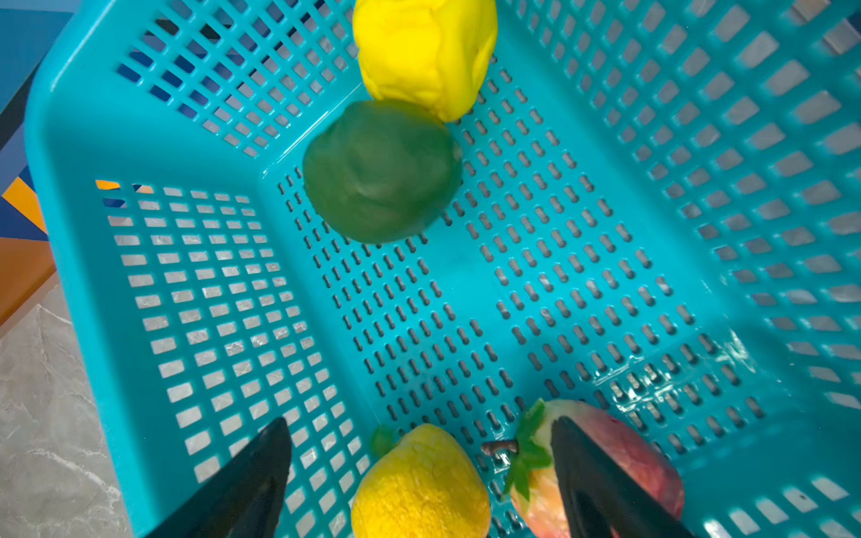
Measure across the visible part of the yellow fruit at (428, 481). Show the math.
True size ≈ 5.5 cm
Opposite edges: (362, 481), (481, 481)
Size in the image = 481 - 362 = 119 px
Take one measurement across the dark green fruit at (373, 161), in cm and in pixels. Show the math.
True size ≈ 6.0 cm
Opposite edges: (334, 122), (432, 220)
Size in the image = sqrt((432 - 334)^2 + (220 - 122)^2) = 139 px
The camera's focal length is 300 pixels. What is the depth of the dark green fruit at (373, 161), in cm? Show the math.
Distance = focal length * true size / size in the image = 300 * 6.0 / 139 = 12.9 cm
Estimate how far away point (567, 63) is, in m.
0.151
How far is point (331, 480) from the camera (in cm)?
15.6
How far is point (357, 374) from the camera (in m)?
0.196
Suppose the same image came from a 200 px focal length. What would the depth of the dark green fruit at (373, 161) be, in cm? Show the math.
Distance = focal length * true size / size in the image = 200 * 6.0 / 139 = 8.6 cm
